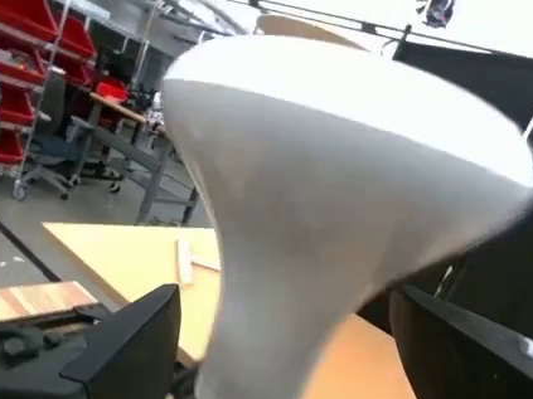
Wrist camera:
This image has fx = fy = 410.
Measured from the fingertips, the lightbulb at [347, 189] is 0.045 metres away.
